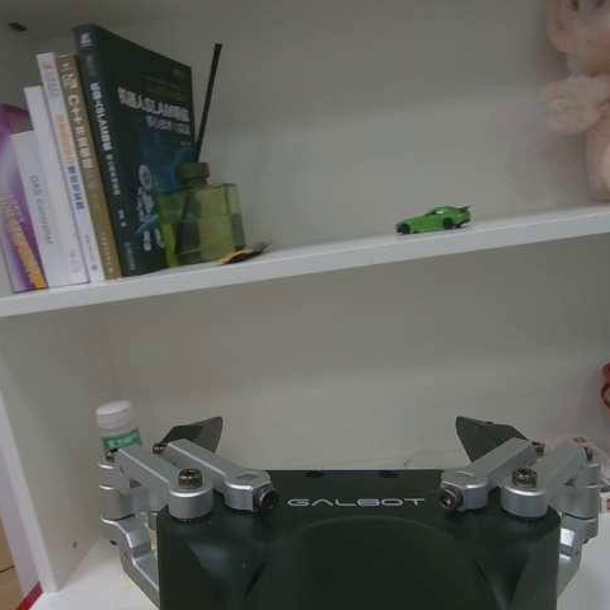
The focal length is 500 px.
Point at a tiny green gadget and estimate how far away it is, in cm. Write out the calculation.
Position in the image: (433, 220)
Endpoints: (396, 224), (471, 214)
Size in pixels = sqrt((471 - 396)^2 + (224 - 214)^2) = 76 px
Physical size: about 8.1 cm
Depth = focal length * physical size / size in pixels = 500 * 8.1 / 76 = 53.3 cm
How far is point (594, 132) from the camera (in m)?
0.586
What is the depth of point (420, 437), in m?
0.763
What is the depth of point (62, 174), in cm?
53.4
